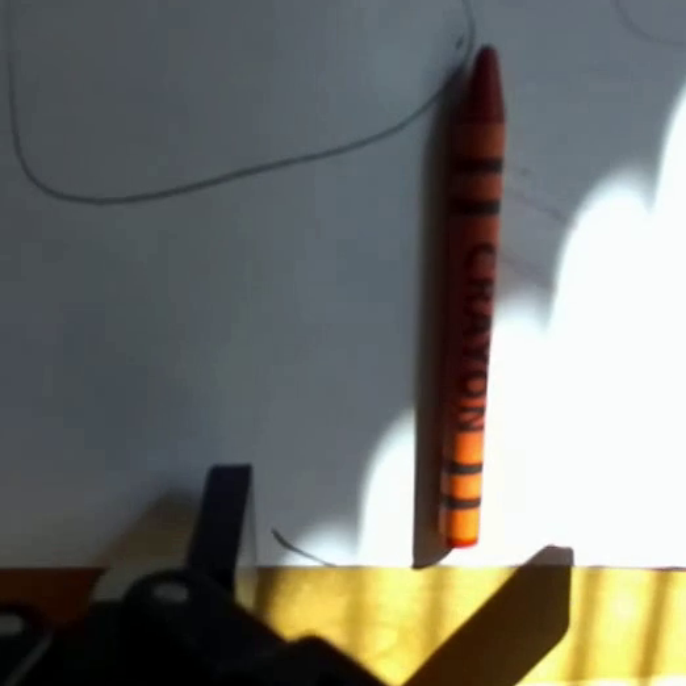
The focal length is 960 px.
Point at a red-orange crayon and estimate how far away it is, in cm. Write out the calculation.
Position in the image: (475, 284)
Edge pixels: (452, 547), (484, 47)
Size in the image = sqrt((484 - 452)**2 + (547 - 47)**2) = 501 px
Real size ~ 8.3 cm
Distance from the camera = focal length * real size / size in the image = 960 * 8.3 / 501 = 15.9 cm
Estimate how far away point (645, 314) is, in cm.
17.0
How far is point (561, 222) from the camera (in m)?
0.161
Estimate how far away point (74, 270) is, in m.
0.147
